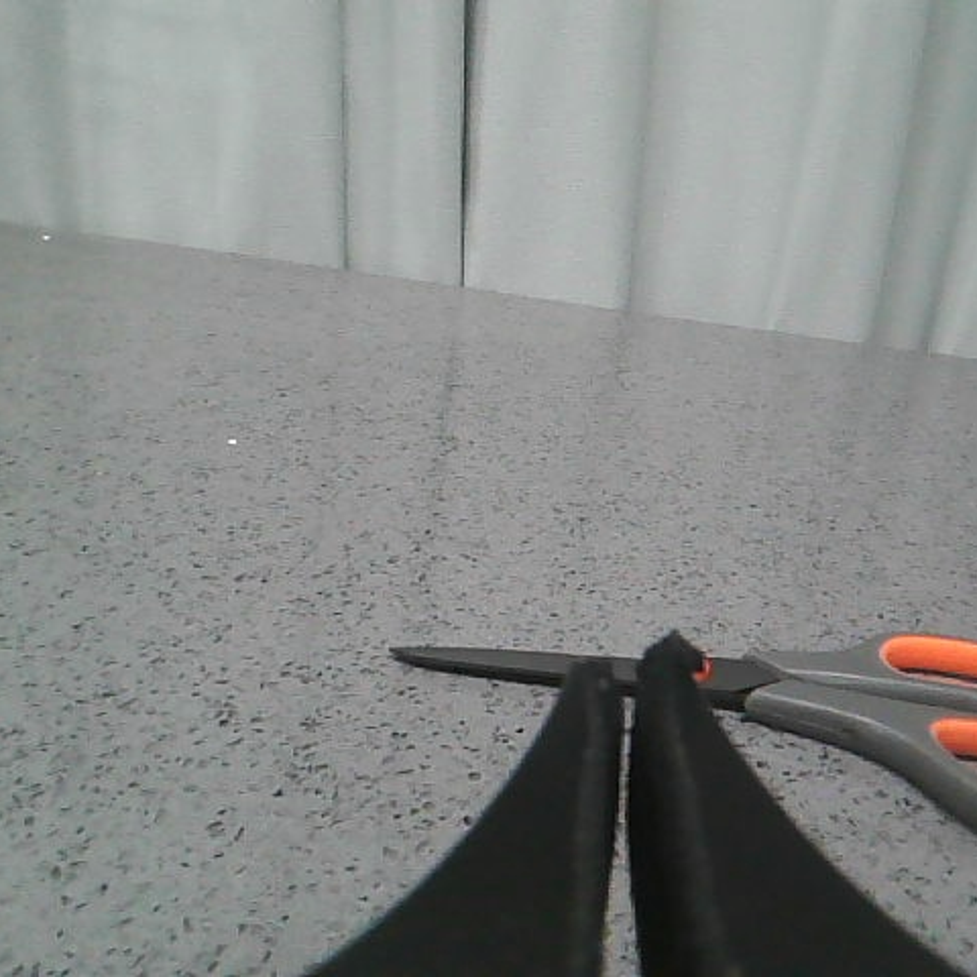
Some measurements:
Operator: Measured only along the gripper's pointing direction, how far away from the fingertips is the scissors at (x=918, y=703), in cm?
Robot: 13.8 cm
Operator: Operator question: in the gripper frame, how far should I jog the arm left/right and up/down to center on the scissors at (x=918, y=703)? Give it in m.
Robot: 0.081 m to the right; 0.092 m down
